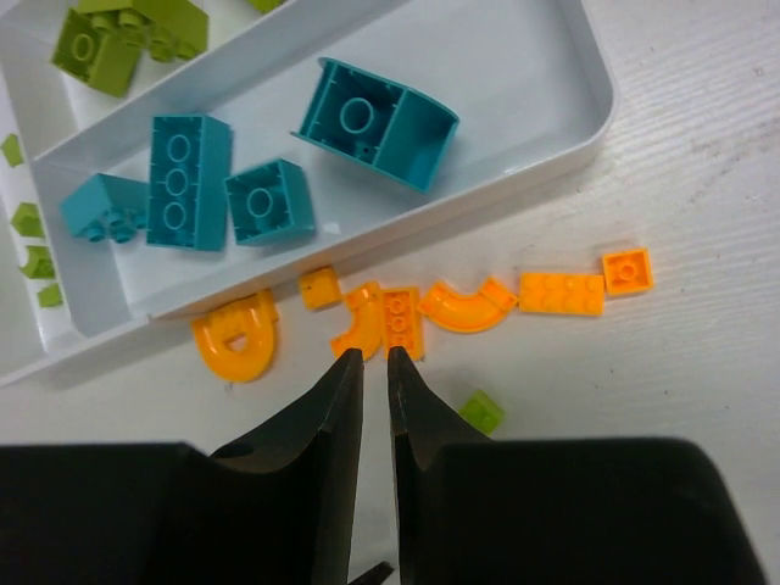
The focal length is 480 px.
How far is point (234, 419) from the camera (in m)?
0.26
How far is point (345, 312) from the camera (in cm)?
23.3
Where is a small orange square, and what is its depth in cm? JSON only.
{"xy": [627, 268], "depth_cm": 18.5}
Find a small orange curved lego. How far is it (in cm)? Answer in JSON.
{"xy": [237, 334], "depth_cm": 24.7}
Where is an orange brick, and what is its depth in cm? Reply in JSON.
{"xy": [545, 293], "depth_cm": 19.4}
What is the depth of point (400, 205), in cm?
21.8
